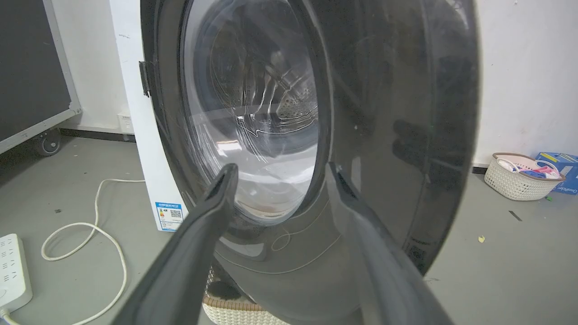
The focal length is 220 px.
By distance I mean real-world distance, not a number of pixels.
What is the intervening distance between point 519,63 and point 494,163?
0.476 m

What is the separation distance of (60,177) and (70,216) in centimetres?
27.2

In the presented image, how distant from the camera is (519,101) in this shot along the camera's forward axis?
990mm

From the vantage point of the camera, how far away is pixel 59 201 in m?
0.729

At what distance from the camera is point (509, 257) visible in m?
0.721

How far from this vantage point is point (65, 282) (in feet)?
1.677

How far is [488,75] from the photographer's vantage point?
93.0 centimetres

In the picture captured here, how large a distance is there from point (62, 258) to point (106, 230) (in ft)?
0.386

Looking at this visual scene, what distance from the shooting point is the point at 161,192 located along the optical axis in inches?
22.21

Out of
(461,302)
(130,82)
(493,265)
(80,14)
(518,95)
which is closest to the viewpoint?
(130,82)

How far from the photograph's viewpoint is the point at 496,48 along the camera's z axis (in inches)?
34.44

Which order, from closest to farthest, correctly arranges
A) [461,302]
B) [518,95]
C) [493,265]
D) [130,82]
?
[130,82] < [461,302] < [493,265] < [518,95]

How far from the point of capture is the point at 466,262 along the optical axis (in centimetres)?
69.7

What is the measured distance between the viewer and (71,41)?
2.859 ft

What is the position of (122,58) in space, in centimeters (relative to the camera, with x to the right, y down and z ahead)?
(-30.9, -18.8, 40.3)

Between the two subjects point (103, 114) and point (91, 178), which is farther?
point (103, 114)

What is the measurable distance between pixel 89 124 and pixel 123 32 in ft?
3.170

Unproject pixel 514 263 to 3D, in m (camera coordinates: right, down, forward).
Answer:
(0.775, 0.359, 0.701)

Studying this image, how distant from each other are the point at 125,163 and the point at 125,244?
1.553 ft

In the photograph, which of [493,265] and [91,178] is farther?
[91,178]

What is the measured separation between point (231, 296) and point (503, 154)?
4.734 feet

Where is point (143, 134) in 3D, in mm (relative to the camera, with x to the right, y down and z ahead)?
(-316, -52, 483)

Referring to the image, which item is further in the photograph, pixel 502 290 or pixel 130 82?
pixel 502 290
